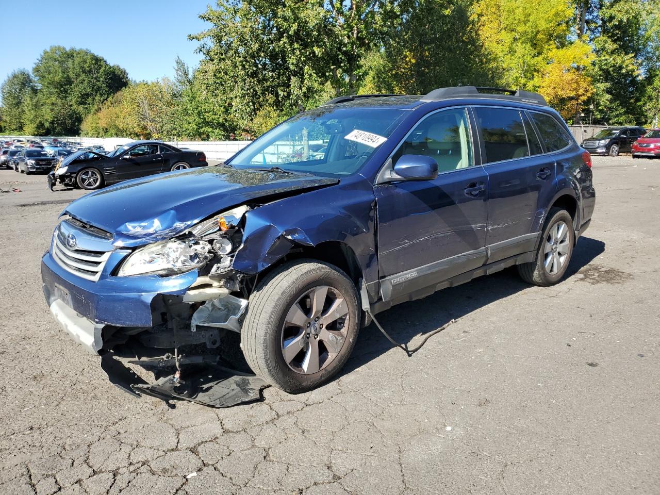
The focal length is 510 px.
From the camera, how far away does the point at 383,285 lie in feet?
11.7

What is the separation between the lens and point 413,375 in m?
3.49

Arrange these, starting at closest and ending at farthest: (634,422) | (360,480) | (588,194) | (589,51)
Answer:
(360,480), (634,422), (588,194), (589,51)

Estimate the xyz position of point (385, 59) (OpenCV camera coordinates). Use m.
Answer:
(3.21, -10.88, 29.41)

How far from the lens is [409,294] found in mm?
3814

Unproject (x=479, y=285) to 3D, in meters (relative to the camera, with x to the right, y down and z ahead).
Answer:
(1.62, 0.41, 5.48)

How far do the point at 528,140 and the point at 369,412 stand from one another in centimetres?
319

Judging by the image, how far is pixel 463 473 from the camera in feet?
8.22

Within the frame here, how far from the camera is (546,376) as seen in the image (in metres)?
3.47

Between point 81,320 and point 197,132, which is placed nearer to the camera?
point 81,320

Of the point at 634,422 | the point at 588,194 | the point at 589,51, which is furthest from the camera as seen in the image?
the point at 589,51

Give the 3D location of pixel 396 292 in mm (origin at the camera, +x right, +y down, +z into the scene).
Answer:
(477, 325, 3656)

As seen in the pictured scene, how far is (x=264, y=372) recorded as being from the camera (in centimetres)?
302

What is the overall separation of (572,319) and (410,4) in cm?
1979

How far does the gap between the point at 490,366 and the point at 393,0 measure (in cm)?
1954

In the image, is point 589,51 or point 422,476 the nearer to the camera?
point 422,476

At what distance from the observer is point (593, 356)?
148 inches

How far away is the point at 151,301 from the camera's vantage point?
275 centimetres

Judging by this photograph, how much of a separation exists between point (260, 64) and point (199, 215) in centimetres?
1832

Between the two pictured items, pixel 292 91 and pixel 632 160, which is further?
pixel 632 160

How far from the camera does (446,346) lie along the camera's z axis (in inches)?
155

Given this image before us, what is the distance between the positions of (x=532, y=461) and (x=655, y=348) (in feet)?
6.46

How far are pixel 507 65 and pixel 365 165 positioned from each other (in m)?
36.7
